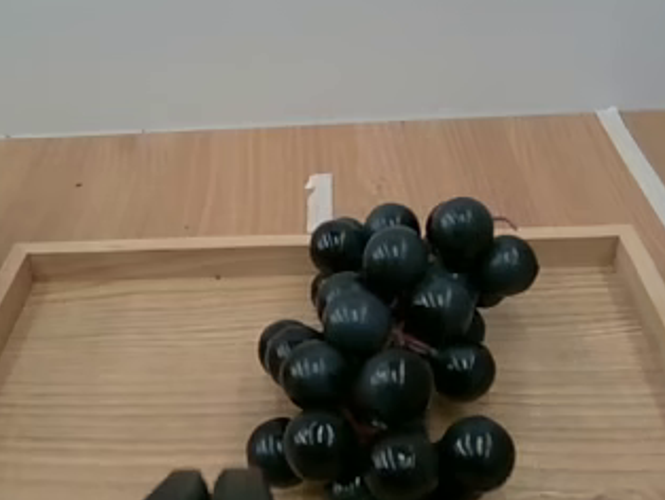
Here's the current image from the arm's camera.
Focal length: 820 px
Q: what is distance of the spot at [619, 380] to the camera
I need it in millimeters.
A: 288
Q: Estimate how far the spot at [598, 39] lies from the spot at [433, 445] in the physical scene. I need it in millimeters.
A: 310
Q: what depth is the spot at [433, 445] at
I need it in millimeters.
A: 222
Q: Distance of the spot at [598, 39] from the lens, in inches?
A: 17.9
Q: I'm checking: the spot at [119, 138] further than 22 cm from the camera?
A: yes
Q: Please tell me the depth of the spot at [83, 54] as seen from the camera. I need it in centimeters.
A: 45.6
